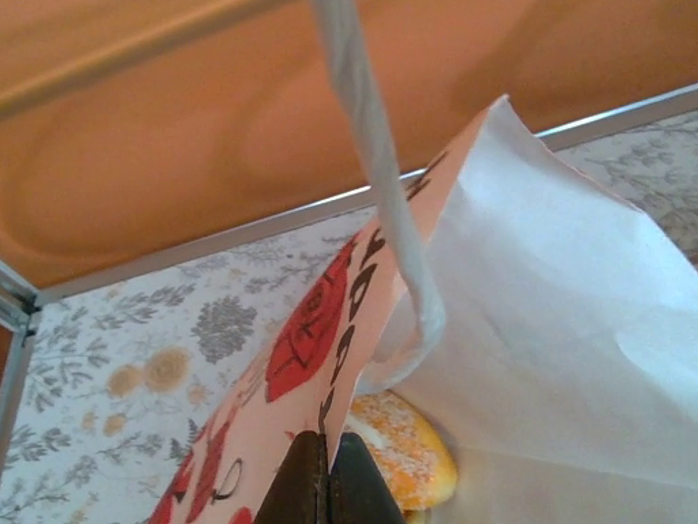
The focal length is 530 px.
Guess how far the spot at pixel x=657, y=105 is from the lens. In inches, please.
18.2in
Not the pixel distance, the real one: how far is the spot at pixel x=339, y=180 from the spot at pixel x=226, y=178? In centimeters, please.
10.7cm
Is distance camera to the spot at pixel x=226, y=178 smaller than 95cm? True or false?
True
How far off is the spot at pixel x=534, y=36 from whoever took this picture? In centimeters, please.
42.9cm
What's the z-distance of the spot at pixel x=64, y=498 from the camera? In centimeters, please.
38.5cm
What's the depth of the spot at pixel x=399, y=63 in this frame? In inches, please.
16.9in
